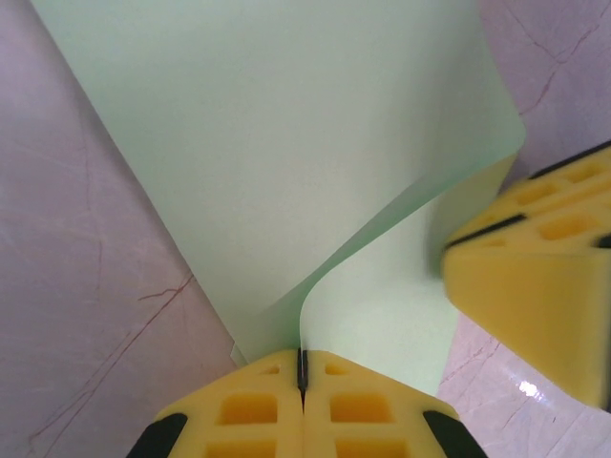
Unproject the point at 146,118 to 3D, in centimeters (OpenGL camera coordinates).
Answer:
(-2.9, 2.1, -7.0)

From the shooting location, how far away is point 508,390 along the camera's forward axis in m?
0.14

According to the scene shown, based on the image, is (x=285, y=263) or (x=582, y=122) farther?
(x=582, y=122)

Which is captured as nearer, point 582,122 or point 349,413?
point 349,413

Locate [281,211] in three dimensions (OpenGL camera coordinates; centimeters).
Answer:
(-0.4, 0.4, -8.5)

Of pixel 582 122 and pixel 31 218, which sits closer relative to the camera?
pixel 31 218

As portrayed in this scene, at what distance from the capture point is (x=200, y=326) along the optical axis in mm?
82

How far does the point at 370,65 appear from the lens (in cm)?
9.0

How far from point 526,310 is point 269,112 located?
6.9 cm

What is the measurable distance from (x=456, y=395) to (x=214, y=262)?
9.7 cm

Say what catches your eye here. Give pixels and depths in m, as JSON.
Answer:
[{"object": "sheet", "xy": [286, 143], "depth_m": 0.083}, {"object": "worktop", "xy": [77, 315], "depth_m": 0.070}]

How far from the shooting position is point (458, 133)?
4.17 inches

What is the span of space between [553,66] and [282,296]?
0.11 metres

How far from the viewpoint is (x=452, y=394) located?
0.12 meters

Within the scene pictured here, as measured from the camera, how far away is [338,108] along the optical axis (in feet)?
0.29

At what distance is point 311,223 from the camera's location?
89mm

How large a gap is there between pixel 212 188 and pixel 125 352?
0.04 m

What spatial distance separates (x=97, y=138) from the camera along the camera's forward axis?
6.7cm
